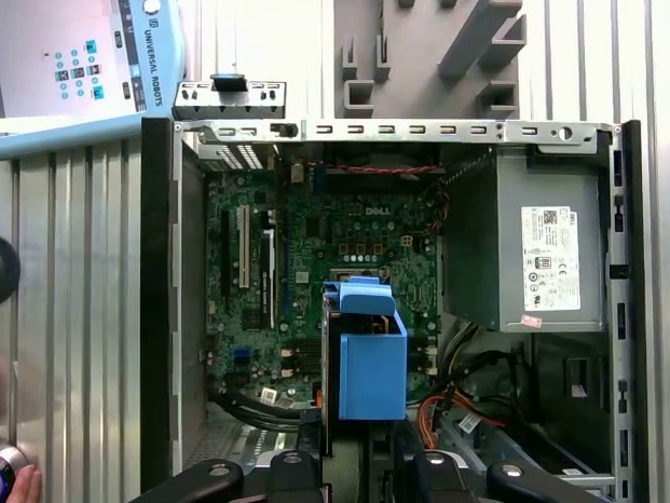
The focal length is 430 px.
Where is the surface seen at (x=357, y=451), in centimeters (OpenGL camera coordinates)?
(0.7, -6.1, -12.9)

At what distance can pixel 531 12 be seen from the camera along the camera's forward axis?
1.618 feet

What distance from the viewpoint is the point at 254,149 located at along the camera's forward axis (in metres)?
0.356

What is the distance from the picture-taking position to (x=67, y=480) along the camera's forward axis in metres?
0.450

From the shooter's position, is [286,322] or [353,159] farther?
[286,322]

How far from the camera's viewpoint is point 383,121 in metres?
0.304

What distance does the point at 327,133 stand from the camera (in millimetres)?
301

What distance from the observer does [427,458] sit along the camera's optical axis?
0.357 feet

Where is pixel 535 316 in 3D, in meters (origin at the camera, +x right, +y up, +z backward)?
(0.149, -0.048, -0.315)

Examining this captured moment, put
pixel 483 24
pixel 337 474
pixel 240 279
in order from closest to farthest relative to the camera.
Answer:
pixel 337 474
pixel 483 24
pixel 240 279

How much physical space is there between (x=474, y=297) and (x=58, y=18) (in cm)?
50.7

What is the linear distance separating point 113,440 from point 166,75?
1.283 feet

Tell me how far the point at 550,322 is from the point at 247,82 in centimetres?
30.2

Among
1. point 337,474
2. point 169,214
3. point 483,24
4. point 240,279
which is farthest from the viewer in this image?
point 240,279

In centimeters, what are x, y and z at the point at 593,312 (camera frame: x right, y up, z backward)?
(19.3, -4.6, -31.6)

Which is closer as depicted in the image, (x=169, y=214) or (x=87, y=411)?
(x=169, y=214)

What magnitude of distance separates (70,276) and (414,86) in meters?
0.432

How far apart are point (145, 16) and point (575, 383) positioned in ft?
1.715

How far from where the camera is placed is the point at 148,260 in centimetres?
29.2

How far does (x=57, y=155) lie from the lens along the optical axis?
46.2cm

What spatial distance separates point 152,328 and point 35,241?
0.271m

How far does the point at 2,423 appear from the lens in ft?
1.479
